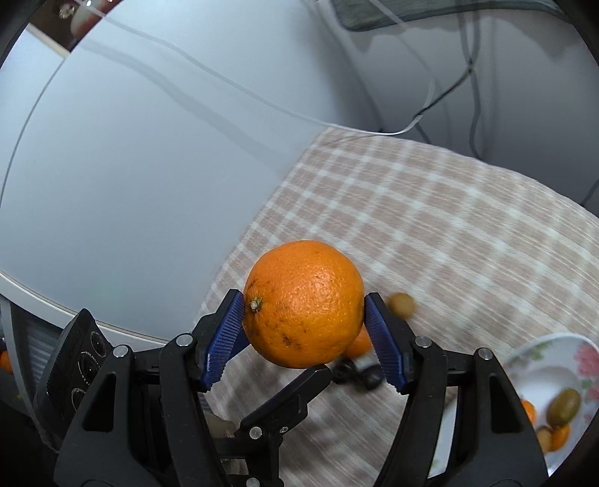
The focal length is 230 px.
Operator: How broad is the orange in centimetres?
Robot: 5.8 centimeters.
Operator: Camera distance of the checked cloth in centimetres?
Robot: 20.0 centimeters.
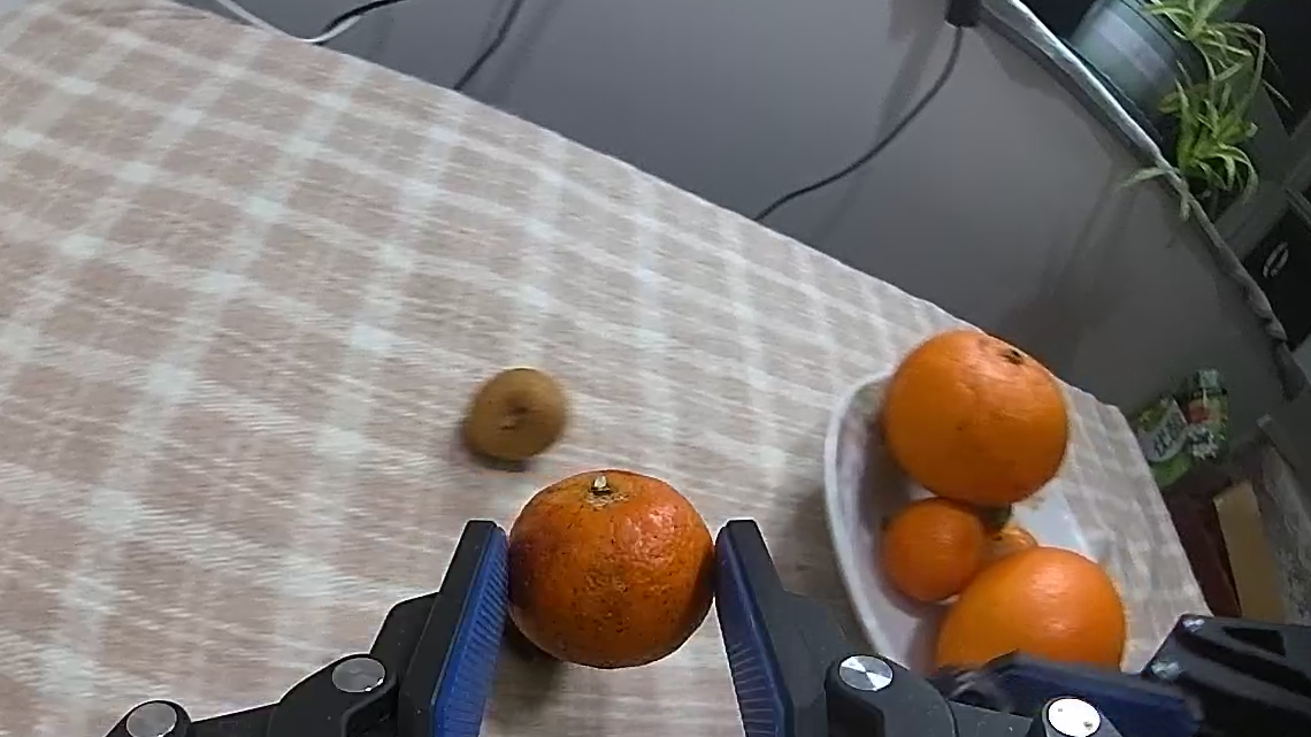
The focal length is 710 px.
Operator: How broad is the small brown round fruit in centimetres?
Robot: 2.7 centimeters.
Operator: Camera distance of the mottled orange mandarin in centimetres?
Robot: 11.6 centimeters.
